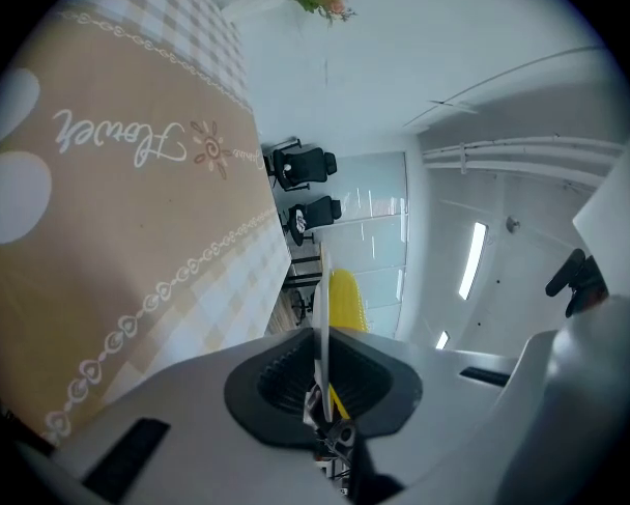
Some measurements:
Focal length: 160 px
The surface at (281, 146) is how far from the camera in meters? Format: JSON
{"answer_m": 1.85}

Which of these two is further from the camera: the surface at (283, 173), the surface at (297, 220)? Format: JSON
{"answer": "surface at (297, 220)"}

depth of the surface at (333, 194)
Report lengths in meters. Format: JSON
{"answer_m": 2.50}

